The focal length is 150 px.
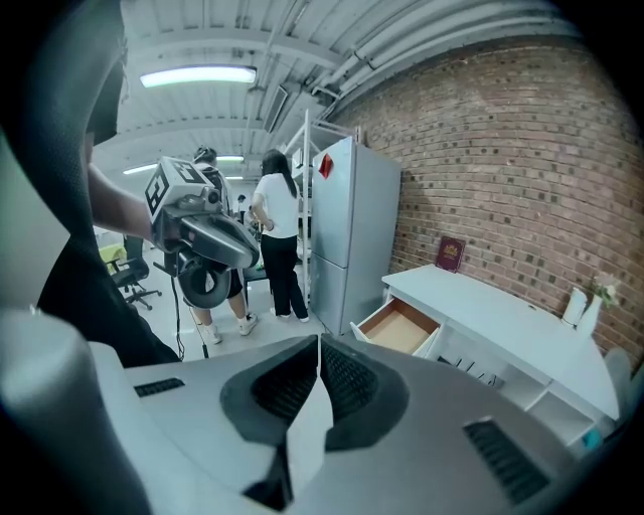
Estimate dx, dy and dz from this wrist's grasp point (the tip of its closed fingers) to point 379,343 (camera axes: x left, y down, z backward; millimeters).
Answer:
(-312, 378, -592)

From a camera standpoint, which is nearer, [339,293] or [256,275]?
[339,293]

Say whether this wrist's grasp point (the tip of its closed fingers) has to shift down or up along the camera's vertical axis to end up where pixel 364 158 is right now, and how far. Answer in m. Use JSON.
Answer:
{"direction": "up", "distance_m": 0.717}

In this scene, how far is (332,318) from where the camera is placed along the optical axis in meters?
1.25

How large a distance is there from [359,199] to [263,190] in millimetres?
671

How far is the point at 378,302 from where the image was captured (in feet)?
4.64

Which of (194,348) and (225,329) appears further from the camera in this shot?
(225,329)

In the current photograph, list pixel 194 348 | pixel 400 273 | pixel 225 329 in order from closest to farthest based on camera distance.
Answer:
1. pixel 400 273
2. pixel 194 348
3. pixel 225 329

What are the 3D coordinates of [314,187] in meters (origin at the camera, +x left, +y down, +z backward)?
(0.052, -0.618, -1.229)

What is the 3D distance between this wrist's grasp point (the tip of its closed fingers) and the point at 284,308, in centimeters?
142.2

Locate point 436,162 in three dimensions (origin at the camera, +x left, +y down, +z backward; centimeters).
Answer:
(-85.0, -71.7, -84.7)

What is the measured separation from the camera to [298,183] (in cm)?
153.7

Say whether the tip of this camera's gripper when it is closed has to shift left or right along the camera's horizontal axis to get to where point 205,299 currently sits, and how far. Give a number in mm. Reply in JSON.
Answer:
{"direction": "left", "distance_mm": 182}

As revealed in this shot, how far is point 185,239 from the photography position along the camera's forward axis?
0.16 meters

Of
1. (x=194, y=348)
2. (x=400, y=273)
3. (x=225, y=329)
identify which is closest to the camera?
(x=400, y=273)

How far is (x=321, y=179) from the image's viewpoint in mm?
1118

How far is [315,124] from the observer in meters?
1.16

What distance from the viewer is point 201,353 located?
0.93 m

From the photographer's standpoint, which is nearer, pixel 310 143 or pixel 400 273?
pixel 400 273

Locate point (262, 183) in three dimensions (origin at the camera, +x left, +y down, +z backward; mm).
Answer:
(421, -551, -992)

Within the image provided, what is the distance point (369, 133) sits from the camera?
4.327 ft

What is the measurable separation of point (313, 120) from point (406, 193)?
1.08 metres

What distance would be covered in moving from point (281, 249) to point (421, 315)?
41.51 inches

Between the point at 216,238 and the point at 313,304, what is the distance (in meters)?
1.49

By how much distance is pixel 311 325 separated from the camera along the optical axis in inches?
55.19

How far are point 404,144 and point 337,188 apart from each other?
0.80m

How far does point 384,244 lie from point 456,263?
0.55m
